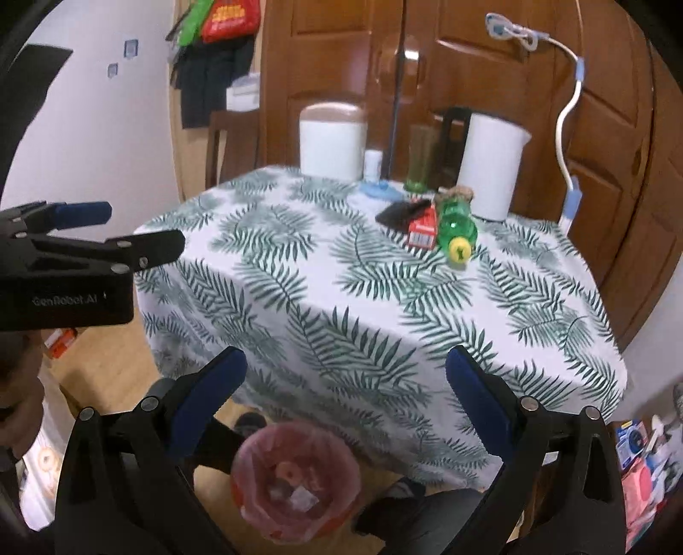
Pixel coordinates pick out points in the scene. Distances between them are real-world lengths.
From the spot at <296, 143> to the spot at <460, 222> it is 537 millimetres.
The distance from the camera to the spot at <217, 257> comes out to 316 millimetres.
The picture puts the spot at <385, 415> at a depth of 346 millimetres.
Out of the spot at <460, 222> and the spot at <149, 343>, closest to the camera is the spot at <460, 222>.
The spot at <484, 311> appears at a camera distance of 259 millimetres.
The picture puts the spot at <296, 143> at a depth of 662 millimetres.
Along the camera's viewing axis, the spot at <529, 253> is 379 millimetres out.
